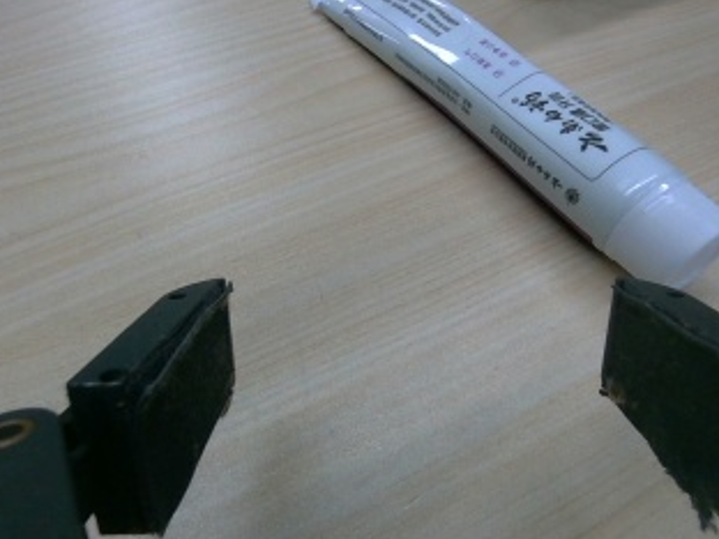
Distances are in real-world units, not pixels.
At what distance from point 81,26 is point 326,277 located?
0.182 metres

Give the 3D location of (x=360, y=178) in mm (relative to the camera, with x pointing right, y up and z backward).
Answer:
(1, 31, -173)

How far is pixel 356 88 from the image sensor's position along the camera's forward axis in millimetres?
202

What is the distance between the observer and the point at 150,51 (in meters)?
0.219

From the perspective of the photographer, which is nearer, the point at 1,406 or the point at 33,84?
the point at 1,406

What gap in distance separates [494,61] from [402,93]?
0.138 ft

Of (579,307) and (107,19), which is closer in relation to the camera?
(579,307)

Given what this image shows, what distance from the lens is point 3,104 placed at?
199 millimetres

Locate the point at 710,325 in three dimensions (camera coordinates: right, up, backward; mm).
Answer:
(52, -8, -71)

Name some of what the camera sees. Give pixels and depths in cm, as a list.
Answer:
- white toothpaste tube (526, 120): 15.3 cm

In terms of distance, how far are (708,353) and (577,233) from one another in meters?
0.096

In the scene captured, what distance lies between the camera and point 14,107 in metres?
0.198

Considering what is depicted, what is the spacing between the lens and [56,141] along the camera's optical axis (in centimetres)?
18.6

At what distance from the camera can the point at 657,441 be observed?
0.079m

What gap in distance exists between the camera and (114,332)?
139 mm

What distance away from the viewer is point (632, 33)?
0.734 feet

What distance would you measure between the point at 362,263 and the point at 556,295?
5.8cm

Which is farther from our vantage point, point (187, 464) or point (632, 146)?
point (632, 146)
